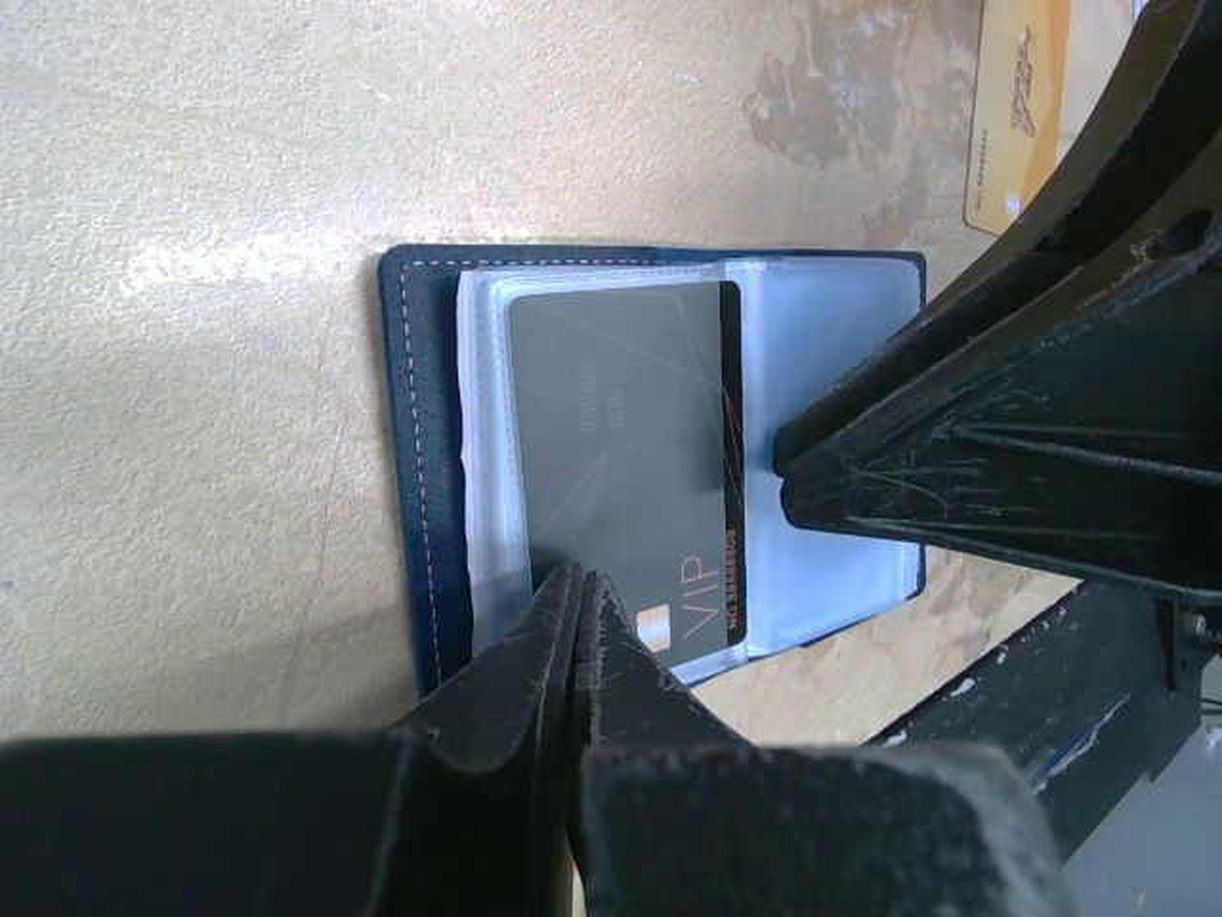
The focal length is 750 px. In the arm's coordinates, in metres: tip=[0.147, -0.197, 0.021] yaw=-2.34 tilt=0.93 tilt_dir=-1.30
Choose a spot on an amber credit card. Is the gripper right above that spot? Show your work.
Amber credit card: pixel (1024, 33)
Going straight down, the gripper lands at: (554, 577)
Error right in the image ≈ 0.176 m
Error up in the image ≈ 0.159 m
Image right, in the arm's axes = (cos(yaw), sin(yaw)) = (cos(-2.34), sin(-2.34)) = (-0.696, -0.718)
Image up, in the arm's axes = (-sin(yaw), cos(yaw)) = (0.718, -0.696)
Move = error right × image right + error up × image up = 0.176 × (-0.696, -0.718) + 0.159 × (0.718, -0.696) = (-0.008, -0.237) m
New position = tip + move = (0.147, -0.197) + (-0.008, -0.237) = (0.139, -0.434) m
Distance to move = √((-0.008)² + (-0.237)²) = 0.237 m
Lined up (within 0.02 m)? 0.237 ≥ 0.02, so no
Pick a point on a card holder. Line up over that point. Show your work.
Card holder: pixel (417, 276)
Going straight down, the gripper lands at: (554, 577)
Error right in the image ≈ -0.032 m
Error up in the image ≈ 0.058 m
Image right, in the arm's axes = (cos(yaw), sin(yaw)) = (cos(-2.34), sin(-2.34)) = (-0.696, -0.718)
Image up, in the arm's axes = (-sin(yaw), cos(yaw)) = (0.718, -0.696)
Move = error right × image right + error up × image up = -0.032 × (-0.696, -0.718) + 0.058 × (0.718, -0.696) = (0.064, -0.017) m
New position = tip + move = (0.147, -0.197) + (0.064, -0.017) = (0.211, -0.214) m
Distance to move = √(0.064² + (-0.017)²) = 0.066 m
Lined up to begin with (within 0.02 m)? 0.066 ≥ 0.02, so no
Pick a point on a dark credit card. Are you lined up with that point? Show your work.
Dark credit card: pixel (625, 373)
Going straight down, the gripper lands at: (554, 577)
Error right in the image ≈ 0.008 m
Error up in the image ≈ 0.042 m
Image right, in the arm's axes = (cos(yaw), sin(yaw)) = (cos(-2.34), sin(-2.34)) = (-0.696, -0.718)
Image up, in the arm's axes = (-sin(yaw), cos(yaw)) = (0.718, -0.696)
Move = error right × image right + error up × image up = 0.008 × (-0.696, -0.718) + 0.042 × (0.718, -0.696) = (0.025, -0.035) m
New position = tip + move = (0.147, -0.197) + (0.025, -0.035) = (0.172, -0.232) m
Distance to move = √(0.025² + (-0.035)²) = 0.043 m
Lined up (within 0.02 m)? 0.043 ≥ 0.02, so no
